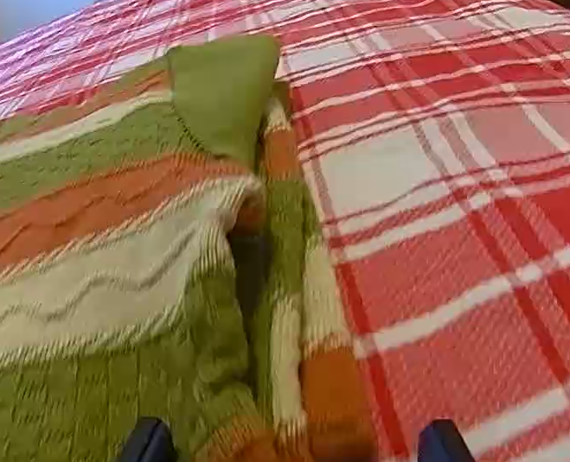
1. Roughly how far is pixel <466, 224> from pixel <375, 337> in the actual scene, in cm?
Looks like 5.6 centimeters.
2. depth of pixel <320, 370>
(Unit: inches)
About 5.0 inches from the camera.
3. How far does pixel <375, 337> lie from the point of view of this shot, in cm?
14.6 centimeters from the camera.
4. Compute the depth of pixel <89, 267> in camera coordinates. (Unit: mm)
146 millimeters from the camera.
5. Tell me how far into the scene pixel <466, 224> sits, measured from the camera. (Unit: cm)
I'd say 17.4 centimeters.
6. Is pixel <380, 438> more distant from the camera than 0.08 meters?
yes
